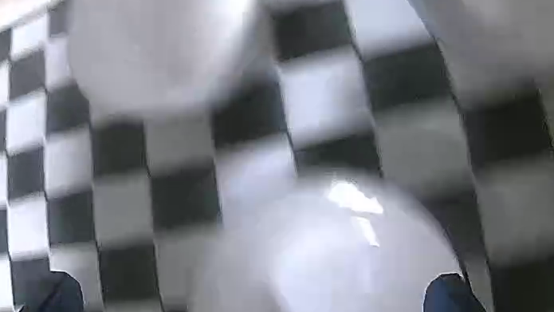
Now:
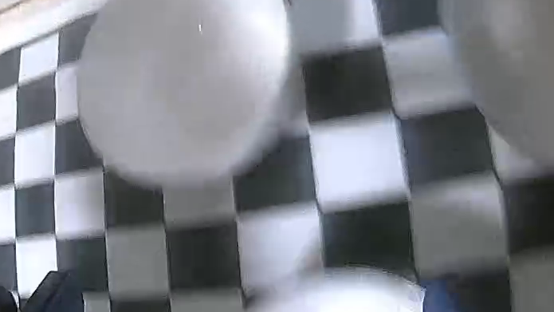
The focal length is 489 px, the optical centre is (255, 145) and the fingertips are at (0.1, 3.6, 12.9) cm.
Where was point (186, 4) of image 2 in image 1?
out of view
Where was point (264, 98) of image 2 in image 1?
[236, 39]
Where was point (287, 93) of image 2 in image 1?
[257, 36]
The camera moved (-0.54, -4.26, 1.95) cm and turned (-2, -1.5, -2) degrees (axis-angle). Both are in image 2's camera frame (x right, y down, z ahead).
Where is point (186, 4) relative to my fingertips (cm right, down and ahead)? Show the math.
In image 1: out of view, so can't triangulate
Estimated depth ≈ 24.5 cm
Right of the camera ≈ -3.6 cm
Down from the camera ≈ -7.3 cm
Offset = (right, down, depth) - fingertips = (-3.6, -7.3, 24.5) - (0.1, 3.6, 12.9) = (-3.7, -10.9, 11.6) cm
Between the fingers? no
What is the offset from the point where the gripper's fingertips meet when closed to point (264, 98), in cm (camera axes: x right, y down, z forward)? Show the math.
In image 1: (236, 39)
Lens distortion: small
Corrected for the turn = (236, 39) rotated by (2, 1.5, 2) degrees = (253, 21)
Shift in y = 21 - 98 = -77 px
Pixels from centre = 21 - 145 = -124 px
Depth = (focal length × move down - pixels from centre × move ahead) / shift = (489 × (-4.26) - (-124) × 1.95) / (-77) = (-2083.14 - (-241.8)) / (-77) = -1841.34 / (-77) = 23.9 cm
Right of the camera = (x - centre x) × depth / focal length = (264 - 255) × 23.9 / 489 = 0.4 cm
Down from the camera = (y - centre y) × depth / focal length = (98 - 145) × 23.9 / 489 = -2.3 cm
Offset = (right, down, depth) - fingertips = (0.4, -2.3, 23.9) - (0.1, 3.6, 12.9) = (0.3, -5.9, 11.0) cm
Between the fingers? no
